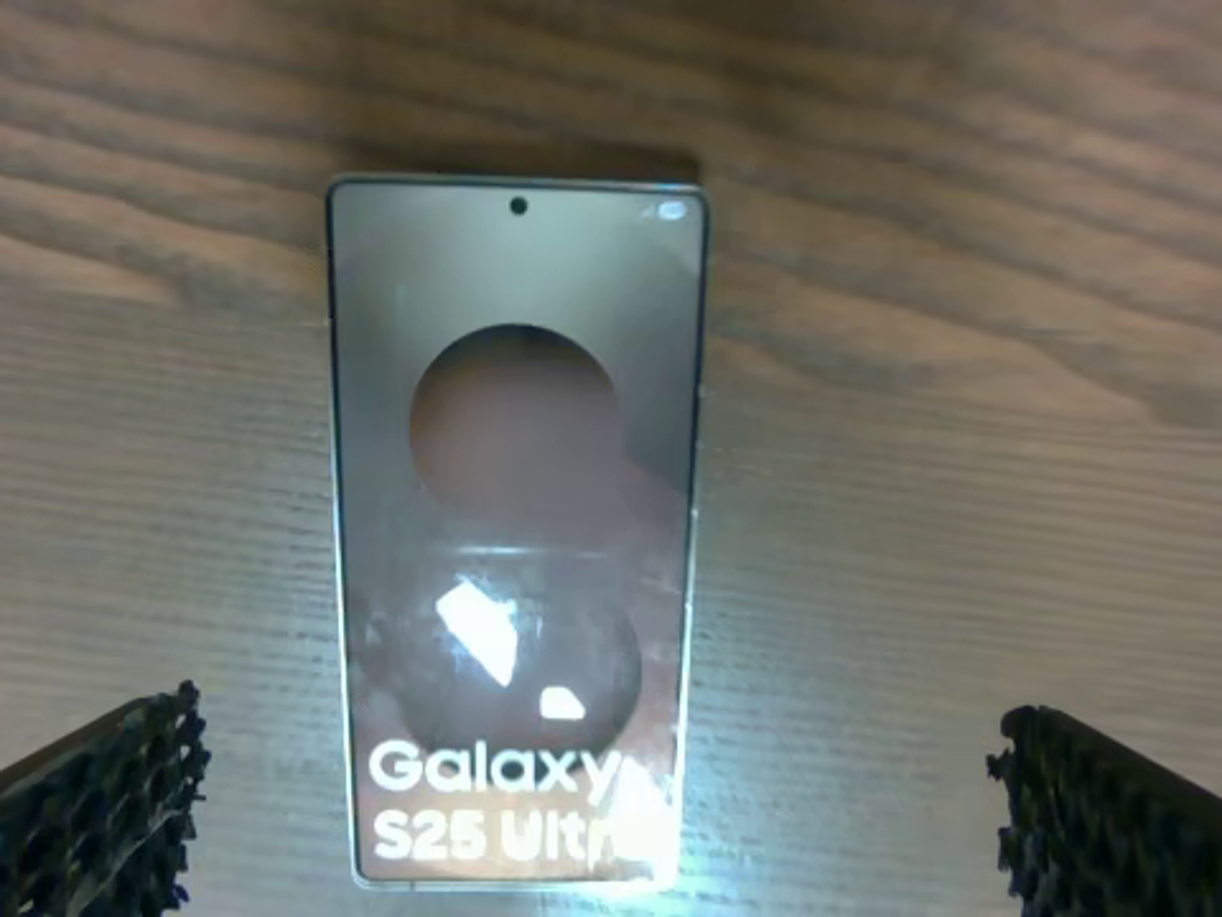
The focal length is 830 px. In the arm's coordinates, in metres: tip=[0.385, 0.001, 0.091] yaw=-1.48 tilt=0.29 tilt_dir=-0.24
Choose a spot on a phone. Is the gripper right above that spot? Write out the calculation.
Phone: at (515, 281)
Where the gripper would land: (578, 545)
Error right in the picture ≈ -0.013 m
Error up in the picture ≈ 0.055 m
Picture right, in the arm's axes = (cos(yaw), sin(yaw)) = (cos(-1.48), sin(-1.48)) = (0.091, -0.996)
Picture up, in the arm's axes = (-sin(yaw), cos(yaw)) = (0.996, 0.091)
Move = error right × picture right + error up × picture up = -0.013 × (0.091, -0.996) + 0.055 × (0.996, 0.091) = (0.054, 0.018) m
Goal = tip + move = (0.385, 0.001) + (0.054, 0.018) = (0.439, 0.019) m
Distance to move = √(0.054² + 0.018²) = 0.057 m
Lined up (within 0.02 m)? 0.057 ≥ 0.02, so no
